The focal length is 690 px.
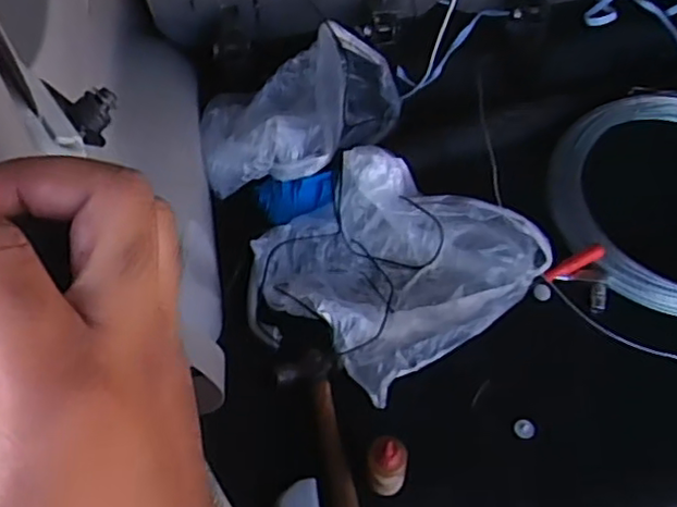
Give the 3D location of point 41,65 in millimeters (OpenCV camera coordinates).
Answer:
(-237, -150, 552)

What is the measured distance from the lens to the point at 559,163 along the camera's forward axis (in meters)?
1.104

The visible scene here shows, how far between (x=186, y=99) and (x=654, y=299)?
0.758m

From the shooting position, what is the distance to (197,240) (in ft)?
3.157

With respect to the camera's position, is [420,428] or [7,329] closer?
[7,329]

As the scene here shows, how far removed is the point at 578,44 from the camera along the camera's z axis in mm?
1368

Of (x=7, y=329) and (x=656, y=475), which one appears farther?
(x=656, y=475)

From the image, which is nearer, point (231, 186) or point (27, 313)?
point (27, 313)

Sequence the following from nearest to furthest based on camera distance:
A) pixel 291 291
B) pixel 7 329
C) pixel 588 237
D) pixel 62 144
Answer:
pixel 7 329 → pixel 62 144 → pixel 291 291 → pixel 588 237

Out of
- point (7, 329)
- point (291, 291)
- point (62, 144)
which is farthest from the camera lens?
point (291, 291)

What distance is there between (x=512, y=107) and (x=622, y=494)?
614mm

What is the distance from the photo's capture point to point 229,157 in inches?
40.36

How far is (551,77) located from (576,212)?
0.440m

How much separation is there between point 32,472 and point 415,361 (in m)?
0.719

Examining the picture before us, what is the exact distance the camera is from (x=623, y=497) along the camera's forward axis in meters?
1.038

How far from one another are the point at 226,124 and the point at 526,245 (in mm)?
492

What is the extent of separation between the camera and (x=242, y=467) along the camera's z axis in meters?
0.894

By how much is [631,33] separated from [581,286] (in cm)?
59.2

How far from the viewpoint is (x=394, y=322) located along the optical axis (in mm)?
912

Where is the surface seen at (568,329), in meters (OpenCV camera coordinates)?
(0.376, 0.123, 1.129)

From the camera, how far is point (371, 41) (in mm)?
1158

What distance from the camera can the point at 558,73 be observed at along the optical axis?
4.547 feet

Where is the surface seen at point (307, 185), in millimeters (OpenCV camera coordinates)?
(-46, -101, 1027)
